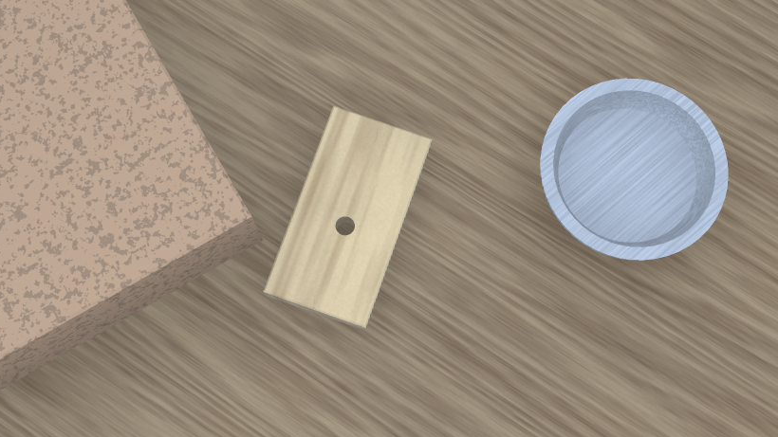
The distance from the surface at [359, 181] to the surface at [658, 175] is 9 cm.
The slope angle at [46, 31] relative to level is 0 deg.
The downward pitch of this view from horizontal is 77 deg.
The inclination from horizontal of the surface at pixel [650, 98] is 74 deg.
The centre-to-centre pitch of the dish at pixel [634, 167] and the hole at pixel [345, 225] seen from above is 9 cm.
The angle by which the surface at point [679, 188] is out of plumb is 90 deg.
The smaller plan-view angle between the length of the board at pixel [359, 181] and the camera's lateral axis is 71 deg.
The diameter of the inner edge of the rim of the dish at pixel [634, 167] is 5 cm.
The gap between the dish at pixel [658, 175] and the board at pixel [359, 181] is 3 cm.
